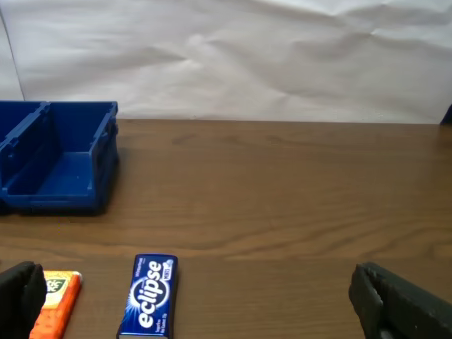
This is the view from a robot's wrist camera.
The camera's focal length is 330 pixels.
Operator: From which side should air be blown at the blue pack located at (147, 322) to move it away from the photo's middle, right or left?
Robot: right
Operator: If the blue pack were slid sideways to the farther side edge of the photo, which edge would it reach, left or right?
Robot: right
